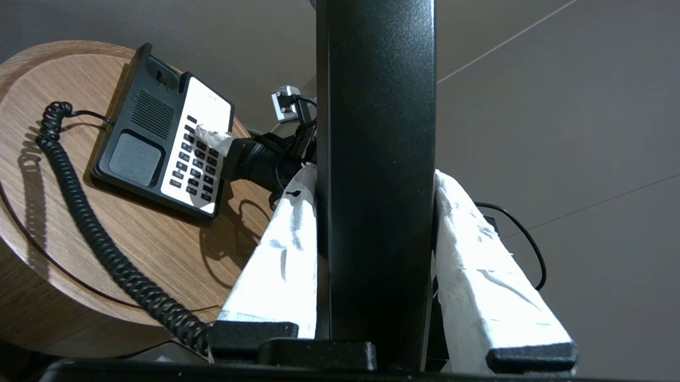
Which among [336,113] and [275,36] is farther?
[275,36]

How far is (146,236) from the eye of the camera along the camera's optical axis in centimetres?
40.9

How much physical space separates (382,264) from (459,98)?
1.053 metres

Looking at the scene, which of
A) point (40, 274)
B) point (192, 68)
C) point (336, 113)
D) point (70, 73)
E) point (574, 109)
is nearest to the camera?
point (336, 113)

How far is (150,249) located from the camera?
40.6cm

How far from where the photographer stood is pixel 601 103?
865 millimetres

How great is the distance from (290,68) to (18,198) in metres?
0.622

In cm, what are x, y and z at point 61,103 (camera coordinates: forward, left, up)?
(37.6, 30.9, 10.0)

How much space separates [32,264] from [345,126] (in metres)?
0.351

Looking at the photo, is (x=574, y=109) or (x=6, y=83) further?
(x=574, y=109)

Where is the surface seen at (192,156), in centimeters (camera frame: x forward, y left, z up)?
(47.1, 20.3, 5.2)

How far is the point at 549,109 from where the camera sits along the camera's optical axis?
0.927 m

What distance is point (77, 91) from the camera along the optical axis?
406 mm

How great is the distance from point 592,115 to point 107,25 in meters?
1.082

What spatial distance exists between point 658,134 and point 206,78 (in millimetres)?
1050

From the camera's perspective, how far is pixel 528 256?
35.72 inches

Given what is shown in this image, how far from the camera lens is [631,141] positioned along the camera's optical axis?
829mm

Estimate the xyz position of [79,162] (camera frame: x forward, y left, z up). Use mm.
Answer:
(376, 289, 35)

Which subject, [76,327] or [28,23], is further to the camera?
[28,23]

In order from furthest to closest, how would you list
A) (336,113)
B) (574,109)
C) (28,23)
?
(574,109) → (28,23) → (336,113)

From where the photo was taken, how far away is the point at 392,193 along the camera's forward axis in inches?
4.48

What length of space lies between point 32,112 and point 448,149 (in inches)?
38.09

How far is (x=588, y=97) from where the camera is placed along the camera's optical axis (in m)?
0.881
